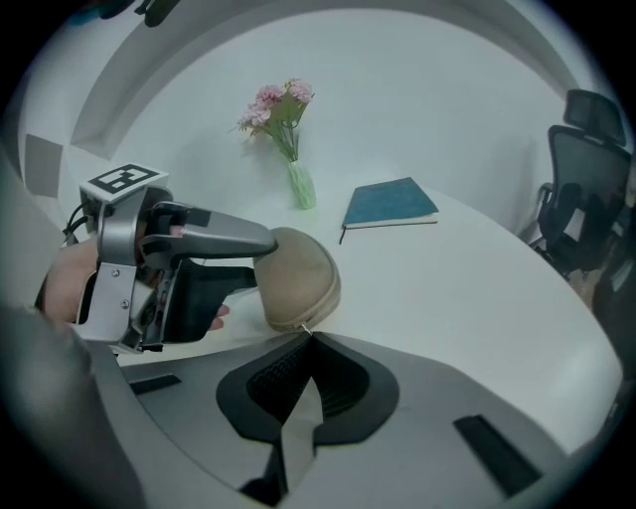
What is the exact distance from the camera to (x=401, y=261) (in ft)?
0.501

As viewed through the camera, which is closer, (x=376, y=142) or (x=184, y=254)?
(x=184, y=254)

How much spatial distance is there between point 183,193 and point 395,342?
649 millimetres

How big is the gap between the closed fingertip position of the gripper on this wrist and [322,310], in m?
0.018

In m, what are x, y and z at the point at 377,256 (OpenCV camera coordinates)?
(0.073, -0.002, 0.172)

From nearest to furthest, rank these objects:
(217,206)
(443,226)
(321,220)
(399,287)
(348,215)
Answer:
(399,287) → (443,226) → (348,215) → (321,220) → (217,206)

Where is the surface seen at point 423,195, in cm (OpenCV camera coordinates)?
(18.7, -11.0, 21.7)

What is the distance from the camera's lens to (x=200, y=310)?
11.6cm

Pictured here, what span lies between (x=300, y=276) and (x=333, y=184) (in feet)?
1.244

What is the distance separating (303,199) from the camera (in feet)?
1.198

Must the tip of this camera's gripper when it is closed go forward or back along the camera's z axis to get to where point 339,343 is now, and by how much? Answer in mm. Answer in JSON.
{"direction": "back", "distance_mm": 20}

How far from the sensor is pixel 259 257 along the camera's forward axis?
13.1 cm

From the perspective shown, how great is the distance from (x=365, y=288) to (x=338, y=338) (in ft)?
0.217

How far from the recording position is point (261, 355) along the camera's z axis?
6.9cm

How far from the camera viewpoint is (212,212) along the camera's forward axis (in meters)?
0.099

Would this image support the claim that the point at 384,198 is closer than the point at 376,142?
Yes

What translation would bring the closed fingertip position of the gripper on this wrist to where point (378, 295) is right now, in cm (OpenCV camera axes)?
(6.6, -1.7, 2.8)

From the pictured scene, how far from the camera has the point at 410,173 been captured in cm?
38.5

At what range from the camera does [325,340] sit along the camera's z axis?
0.304 ft

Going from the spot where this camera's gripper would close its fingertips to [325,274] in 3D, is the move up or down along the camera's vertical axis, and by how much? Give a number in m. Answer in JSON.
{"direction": "up", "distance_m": 0.040}

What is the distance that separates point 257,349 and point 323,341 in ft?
0.135

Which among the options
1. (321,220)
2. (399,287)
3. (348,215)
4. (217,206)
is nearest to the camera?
(399,287)

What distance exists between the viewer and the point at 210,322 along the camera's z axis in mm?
116

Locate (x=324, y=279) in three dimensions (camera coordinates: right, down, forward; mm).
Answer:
(6, 17, 115)

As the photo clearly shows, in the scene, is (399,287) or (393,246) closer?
(399,287)

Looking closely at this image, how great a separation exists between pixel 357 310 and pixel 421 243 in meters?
0.117

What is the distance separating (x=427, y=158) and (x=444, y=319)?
1.666ft
